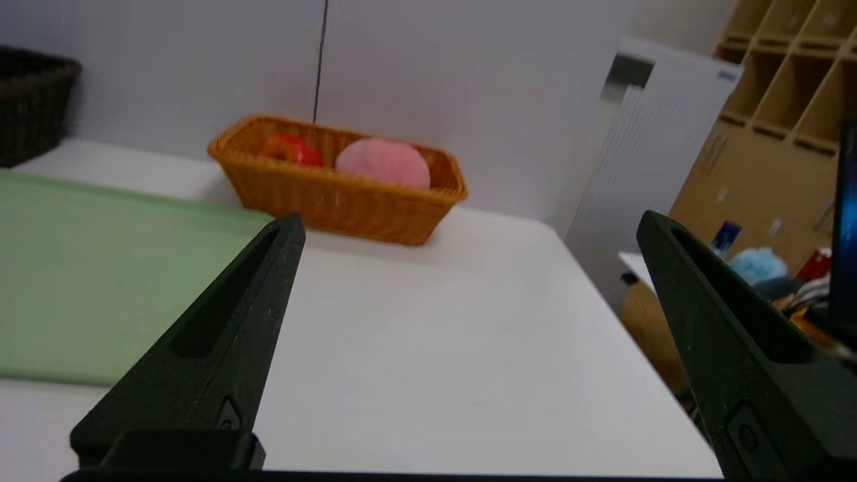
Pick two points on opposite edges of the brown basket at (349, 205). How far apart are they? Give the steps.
Physical size ≈ 26.1 cm
Edge pixels: (211, 156), (454, 204)
Size in pixels = √((454 − 211)² + (204 − 156)²) = 248 px
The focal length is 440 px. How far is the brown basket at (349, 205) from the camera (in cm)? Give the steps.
Distance from the camera = focal length × physical size / size in pixels = 440 × 26.1 / 248 = 46.3 cm
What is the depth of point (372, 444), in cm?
28.3
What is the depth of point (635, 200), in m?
1.772
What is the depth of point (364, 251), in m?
0.518
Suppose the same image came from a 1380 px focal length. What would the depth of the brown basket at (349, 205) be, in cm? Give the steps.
Distance from the camera = focal length × physical size / size in pixels = 1380 × 26.1 / 248 = 145.2 cm
